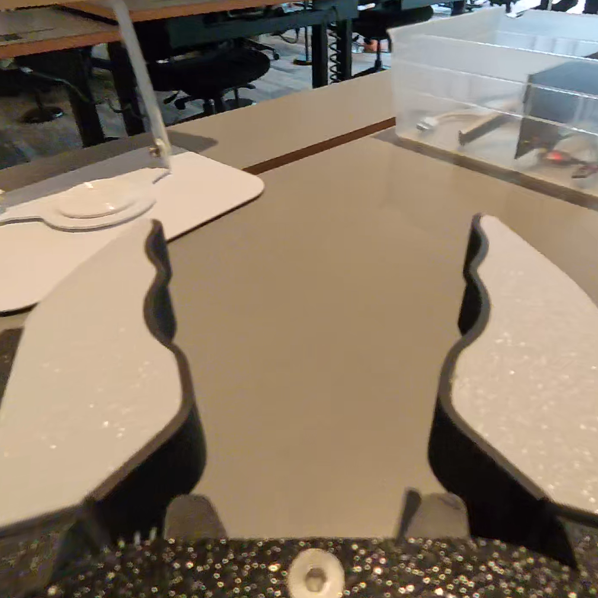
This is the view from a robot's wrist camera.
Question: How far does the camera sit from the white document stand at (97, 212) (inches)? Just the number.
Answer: 14.1

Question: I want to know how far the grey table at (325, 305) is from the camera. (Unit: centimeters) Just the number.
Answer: 28.0

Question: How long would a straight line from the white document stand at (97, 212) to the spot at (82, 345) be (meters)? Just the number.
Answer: 0.303

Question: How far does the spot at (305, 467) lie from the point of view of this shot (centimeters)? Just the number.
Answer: 20.2

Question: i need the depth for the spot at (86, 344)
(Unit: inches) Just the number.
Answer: 3.4

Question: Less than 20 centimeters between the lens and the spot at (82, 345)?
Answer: Yes.

